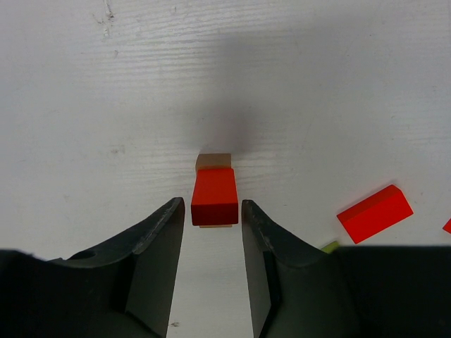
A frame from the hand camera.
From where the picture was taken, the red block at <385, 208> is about 20.9 cm away.
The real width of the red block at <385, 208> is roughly 2.7 cm.
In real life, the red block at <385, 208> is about 4.9 cm long.
